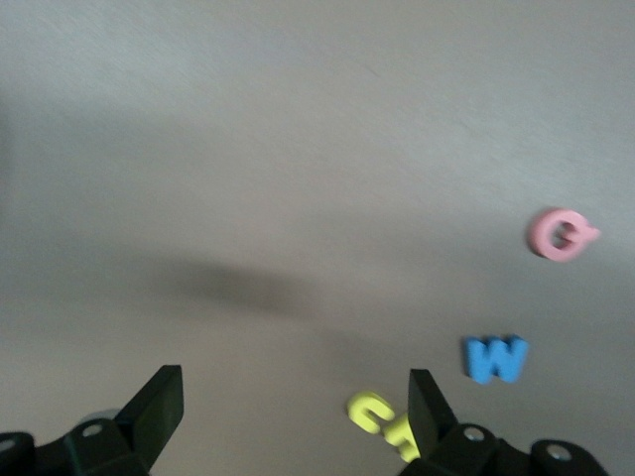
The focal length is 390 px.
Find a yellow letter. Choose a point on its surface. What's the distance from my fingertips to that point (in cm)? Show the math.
Where the fingertips would meet: pixel (296, 387), depth ≈ 16.4 cm
Yellow letter: pixel (367, 402), depth ≈ 25.8 cm
Ahead = object depth - fingertip depth = 25.8 - 16.4 = 9.4 cm
Right of the fingertips ≈ 4.2 cm
Down from the fingertips ≈ 4.6 cm
Total distance = √(ahead² + right² + down²) = √(9.4² + 4.2² + 4.6²) = 11.3 cm
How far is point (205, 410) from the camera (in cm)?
26.0
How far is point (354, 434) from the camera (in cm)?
27.2
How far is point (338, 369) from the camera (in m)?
0.26
